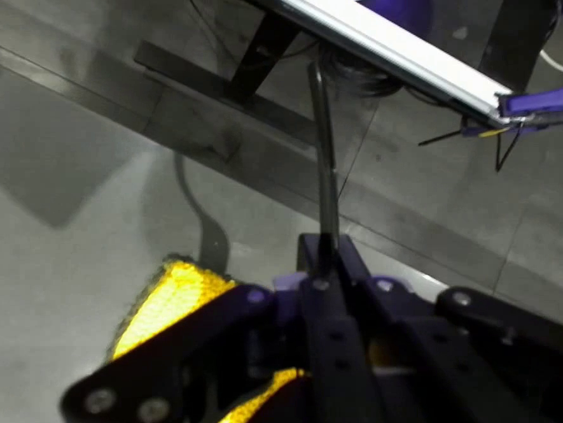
The camera sees the spoon at (326, 161) at a depth of 159 mm.
In the comparison between the surface at (158, 365) and the cloth at (166, 304), the closer to the camera is the surface at (158, 365).
Between the surface at (366, 76) and the surface at (546, 215), the greater distance from the camera belongs to the surface at (546, 215).
Looking through the camera, the surface at (14, 381) is about 372 mm away.
Taking depth into account, the spoon at (326, 161) and the cloth at (166, 304) are 270 mm apart.
The z-distance from the camera to the surface at (488, 65) is 597 mm.
The 3D distance between the surface at (488, 65) and the surface at (14, 381) comes to 616 mm.
In the comparison between the surface at (104, 13) and the surface at (90, 323), the closer to the camera is the surface at (90, 323).
